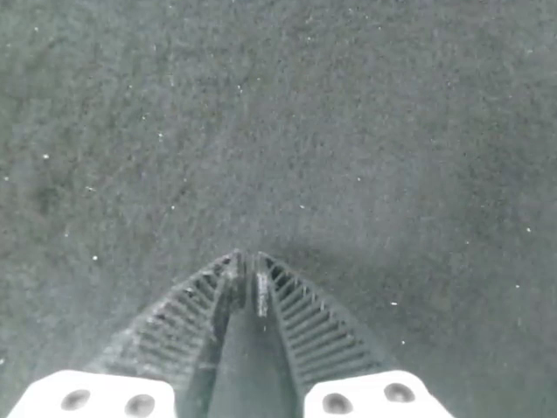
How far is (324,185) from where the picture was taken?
5.76 inches

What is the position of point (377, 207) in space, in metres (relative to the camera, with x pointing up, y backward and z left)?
(0.000, -0.148, -0.037)

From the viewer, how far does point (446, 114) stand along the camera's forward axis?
15.3 cm

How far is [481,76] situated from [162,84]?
122 millimetres

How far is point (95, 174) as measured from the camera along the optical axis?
0.451ft

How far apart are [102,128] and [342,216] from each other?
0.091 metres

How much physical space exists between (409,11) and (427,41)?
13 millimetres

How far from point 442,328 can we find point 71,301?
0.132 meters

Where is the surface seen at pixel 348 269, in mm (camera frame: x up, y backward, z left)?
(-22, -145, -26)

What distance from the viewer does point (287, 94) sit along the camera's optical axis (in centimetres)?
14.7

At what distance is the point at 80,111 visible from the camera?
13.8cm

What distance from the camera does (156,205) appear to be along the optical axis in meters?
0.139

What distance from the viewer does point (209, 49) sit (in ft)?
0.475

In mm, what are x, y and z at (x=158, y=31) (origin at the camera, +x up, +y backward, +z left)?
(65, -143, 43)

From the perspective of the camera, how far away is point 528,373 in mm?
150

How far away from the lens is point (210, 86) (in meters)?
0.144

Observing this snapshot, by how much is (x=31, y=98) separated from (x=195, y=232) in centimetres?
7.3
